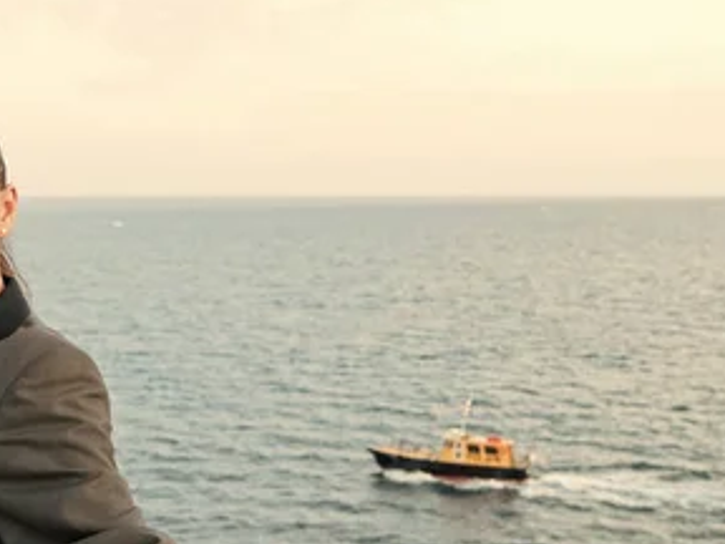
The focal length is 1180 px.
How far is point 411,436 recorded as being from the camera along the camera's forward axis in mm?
47343

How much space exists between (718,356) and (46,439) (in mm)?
72302

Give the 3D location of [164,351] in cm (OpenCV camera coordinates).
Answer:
(-1203, 484, 7102)

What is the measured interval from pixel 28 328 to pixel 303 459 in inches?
1665

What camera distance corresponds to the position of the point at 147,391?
57.1 m

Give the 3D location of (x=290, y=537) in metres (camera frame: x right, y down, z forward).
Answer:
(-2.04, 7.52, 33.35)

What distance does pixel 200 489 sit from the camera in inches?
1522

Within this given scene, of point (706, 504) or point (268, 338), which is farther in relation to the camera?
point (268, 338)

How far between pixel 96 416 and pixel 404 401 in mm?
53983

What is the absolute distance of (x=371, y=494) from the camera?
1496 inches

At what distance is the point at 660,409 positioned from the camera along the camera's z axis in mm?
53079

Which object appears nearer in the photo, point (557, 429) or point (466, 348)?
point (557, 429)

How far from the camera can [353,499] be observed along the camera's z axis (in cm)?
3742

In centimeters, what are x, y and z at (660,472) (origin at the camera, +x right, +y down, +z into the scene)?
(1031, 695, 4180)

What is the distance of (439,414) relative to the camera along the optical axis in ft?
171

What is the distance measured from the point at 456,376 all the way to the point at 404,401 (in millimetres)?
7605

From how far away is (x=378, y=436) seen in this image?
47.0 meters

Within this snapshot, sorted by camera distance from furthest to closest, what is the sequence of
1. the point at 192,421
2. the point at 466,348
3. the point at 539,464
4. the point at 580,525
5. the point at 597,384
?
the point at 466,348 → the point at 597,384 → the point at 192,421 → the point at 539,464 → the point at 580,525

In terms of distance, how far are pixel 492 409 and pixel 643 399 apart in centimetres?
775

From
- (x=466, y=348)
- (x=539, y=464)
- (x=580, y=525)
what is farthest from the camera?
(x=466, y=348)

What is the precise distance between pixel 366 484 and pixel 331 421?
430 inches

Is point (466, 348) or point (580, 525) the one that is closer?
point (580, 525)

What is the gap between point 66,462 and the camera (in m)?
1.31
